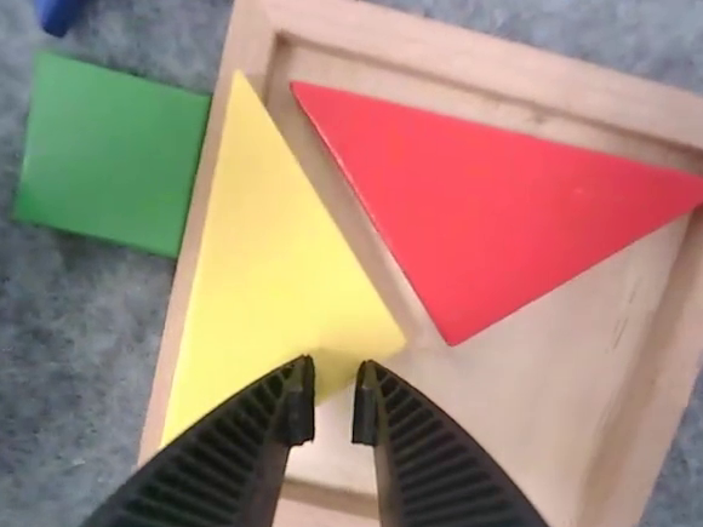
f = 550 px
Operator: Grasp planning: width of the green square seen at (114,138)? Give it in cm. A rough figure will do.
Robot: About 4 centimetres.
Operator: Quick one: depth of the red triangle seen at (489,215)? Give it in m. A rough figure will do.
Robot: Roughly 0.12 metres.
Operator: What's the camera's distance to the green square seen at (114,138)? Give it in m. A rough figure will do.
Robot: Looks like 0.12 metres.
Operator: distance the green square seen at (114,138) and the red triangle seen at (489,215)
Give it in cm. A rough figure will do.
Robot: Straight line: 8 centimetres.
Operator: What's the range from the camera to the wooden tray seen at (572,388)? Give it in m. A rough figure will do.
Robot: That's 0.14 metres.
